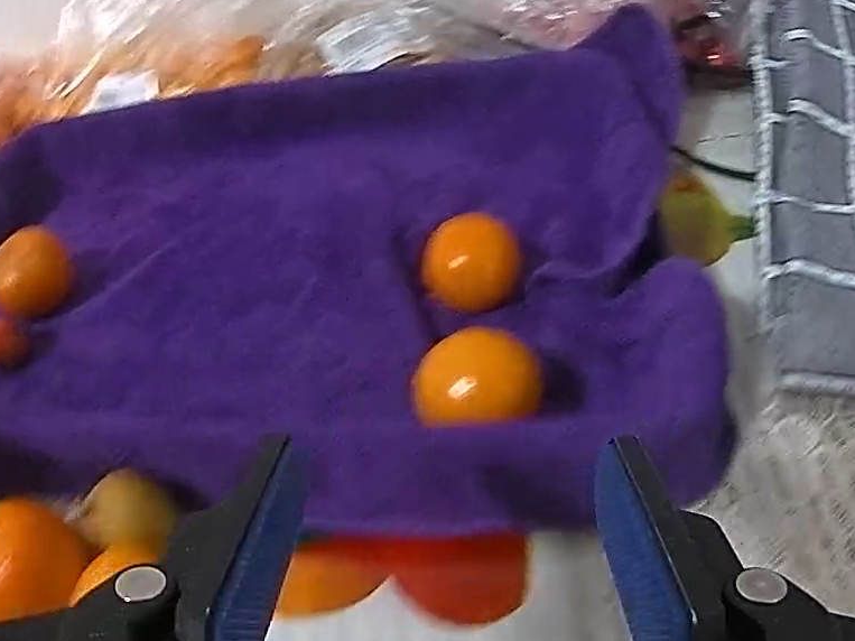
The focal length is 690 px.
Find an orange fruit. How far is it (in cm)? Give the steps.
Position in the image: (482, 375)
Opposite edges: (413, 379), (540, 371)
Size in pixels = sqrt((540 - 413)**2 + (379 - 371)**2) = 127 px
True size ~ 3.5 cm
Distance = focal length * true size / size in pixels = 690 * 3.5 / 127 = 19.0 cm
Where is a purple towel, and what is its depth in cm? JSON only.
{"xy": [245, 234], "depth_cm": 29.4}
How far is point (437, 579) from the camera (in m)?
0.174
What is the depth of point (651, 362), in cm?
18.9
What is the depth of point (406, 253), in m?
0.263
